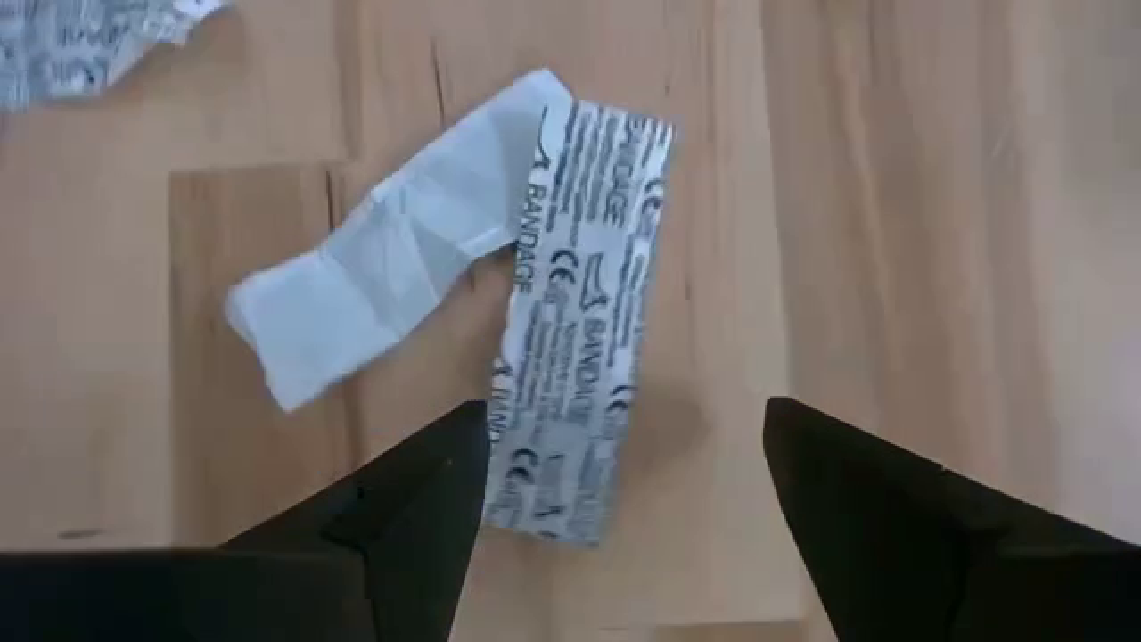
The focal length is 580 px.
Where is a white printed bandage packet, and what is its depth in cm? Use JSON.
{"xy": [560, 402], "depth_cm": 12.1}
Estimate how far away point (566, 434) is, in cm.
12.0
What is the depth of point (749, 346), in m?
0.121
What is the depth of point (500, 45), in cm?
12.7
